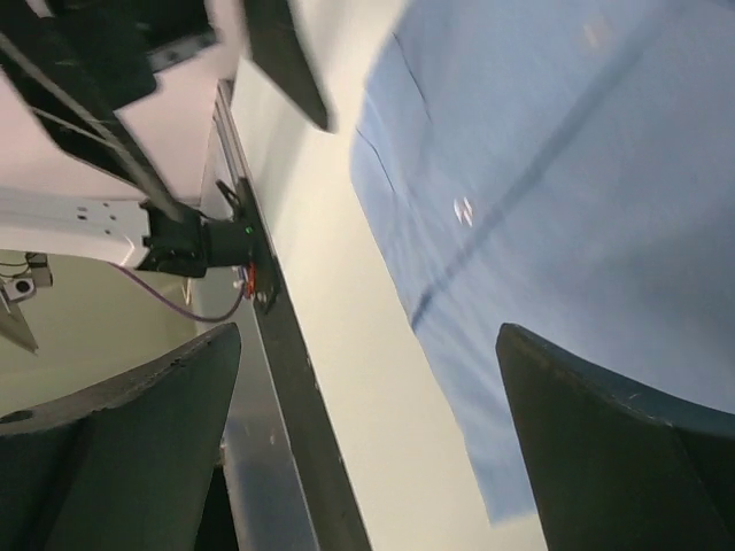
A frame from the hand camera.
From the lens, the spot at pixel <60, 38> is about 17.7 centimetres away.
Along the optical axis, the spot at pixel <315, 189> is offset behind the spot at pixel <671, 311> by 28.2 centimetres.
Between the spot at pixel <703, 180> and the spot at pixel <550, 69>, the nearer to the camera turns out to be the spot at pixel <703, 180>.
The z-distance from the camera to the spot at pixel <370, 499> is 40.5 centimetres.
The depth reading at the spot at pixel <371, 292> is 38.2 centimetres.
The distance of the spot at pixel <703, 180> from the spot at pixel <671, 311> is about 5.2 centimetres.
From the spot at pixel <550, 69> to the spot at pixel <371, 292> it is 21.8 centimetres.
